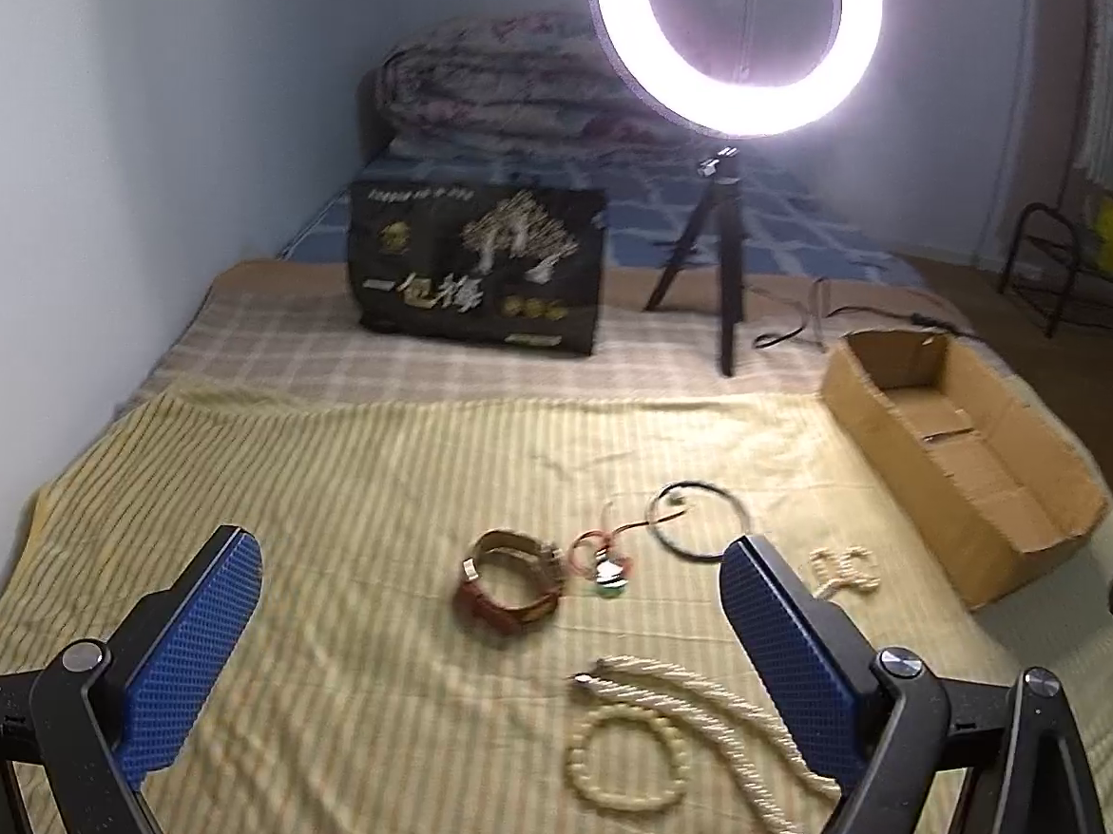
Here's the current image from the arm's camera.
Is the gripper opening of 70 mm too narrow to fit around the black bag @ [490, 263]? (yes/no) Yes.
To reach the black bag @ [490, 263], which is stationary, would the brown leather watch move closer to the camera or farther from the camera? Farther.
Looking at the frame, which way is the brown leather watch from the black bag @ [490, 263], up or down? Down.
